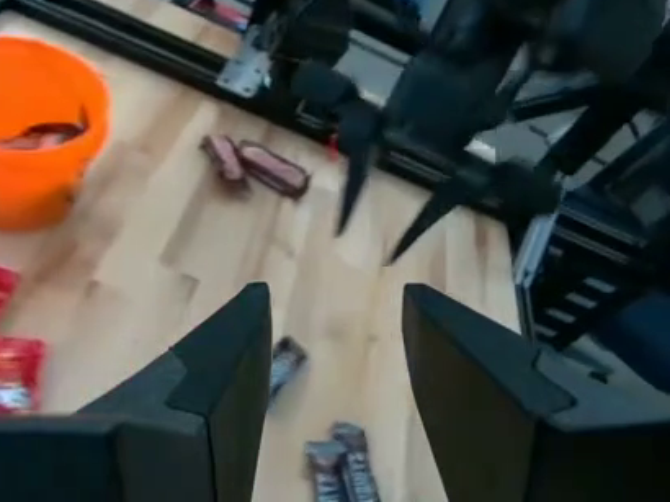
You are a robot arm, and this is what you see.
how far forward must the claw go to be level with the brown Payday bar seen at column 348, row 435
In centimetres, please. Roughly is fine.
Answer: 25 centimetres
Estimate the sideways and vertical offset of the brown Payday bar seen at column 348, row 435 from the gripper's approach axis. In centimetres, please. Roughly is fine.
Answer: right by 4 centimetres, down by 27 centimetres
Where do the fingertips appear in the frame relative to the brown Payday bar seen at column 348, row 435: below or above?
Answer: above
